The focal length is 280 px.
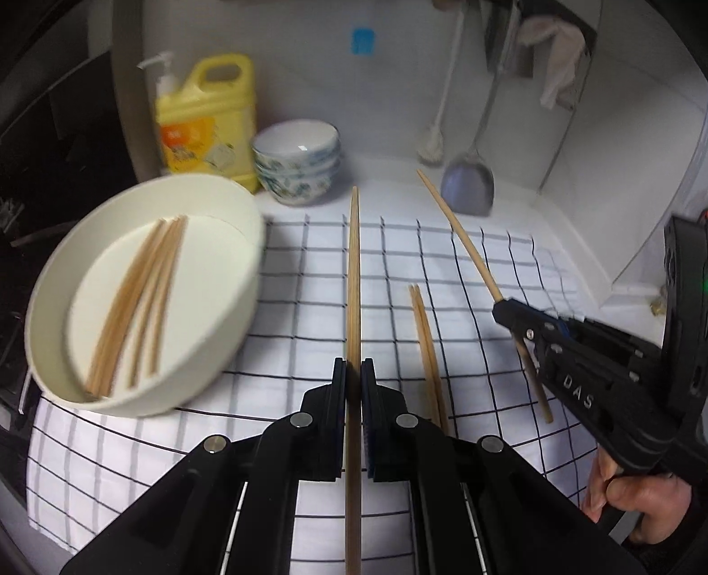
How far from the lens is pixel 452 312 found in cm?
28.7

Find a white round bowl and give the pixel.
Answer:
(209, 311)

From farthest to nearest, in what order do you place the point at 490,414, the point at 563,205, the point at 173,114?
1. the point at 563,205
2. the point at 173,114
3. the point at 490,414

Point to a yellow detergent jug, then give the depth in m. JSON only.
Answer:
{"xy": [209, 117], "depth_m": 0.269}

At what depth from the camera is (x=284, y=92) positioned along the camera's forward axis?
329 millimetres

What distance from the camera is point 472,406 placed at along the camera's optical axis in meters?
0.220

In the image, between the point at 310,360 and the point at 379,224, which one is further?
the point at 379,224

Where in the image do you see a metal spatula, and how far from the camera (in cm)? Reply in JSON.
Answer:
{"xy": [468, 185], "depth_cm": 37.0}

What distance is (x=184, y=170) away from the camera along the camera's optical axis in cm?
31.6

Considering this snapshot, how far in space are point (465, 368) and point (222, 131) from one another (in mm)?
399

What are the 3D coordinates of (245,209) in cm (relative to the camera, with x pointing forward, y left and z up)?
(26.4, 11.2, 8.2)

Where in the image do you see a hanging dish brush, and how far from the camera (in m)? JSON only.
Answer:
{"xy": [432, 144], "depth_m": 0.395}

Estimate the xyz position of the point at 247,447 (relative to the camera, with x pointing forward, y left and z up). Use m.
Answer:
(0.066, 0.031, -0.046)

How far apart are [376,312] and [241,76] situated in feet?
1.104

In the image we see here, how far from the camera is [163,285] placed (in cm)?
23.7

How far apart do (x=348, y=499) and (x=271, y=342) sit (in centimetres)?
17.0

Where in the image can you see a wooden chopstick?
[353,275]

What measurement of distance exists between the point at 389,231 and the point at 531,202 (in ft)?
1.251

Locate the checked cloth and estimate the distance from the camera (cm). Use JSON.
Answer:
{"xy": [299, 275], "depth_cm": 29.5}

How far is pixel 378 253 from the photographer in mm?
328

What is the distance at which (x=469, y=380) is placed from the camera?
236mm

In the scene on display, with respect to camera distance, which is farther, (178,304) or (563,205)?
(563,205)

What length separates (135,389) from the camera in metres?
0.121
